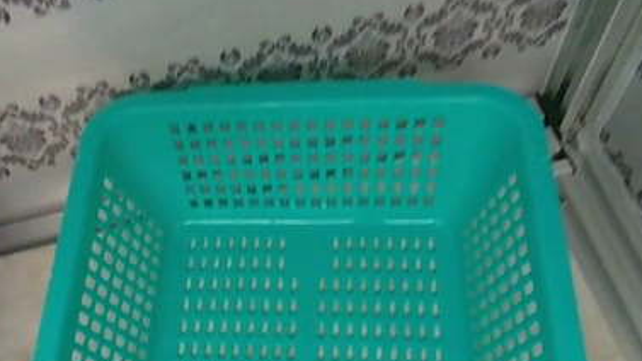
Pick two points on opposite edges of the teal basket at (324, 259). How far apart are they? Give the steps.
Physical size ~ 26.4 cm
Edges: (56, 261), (583, 355)
Apparent size = sqrt((583 - 56)**2 + (355 - 261)**2) = 535 px
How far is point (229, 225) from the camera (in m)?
0.471
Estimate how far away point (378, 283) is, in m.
0.439
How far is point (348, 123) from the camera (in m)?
0.398
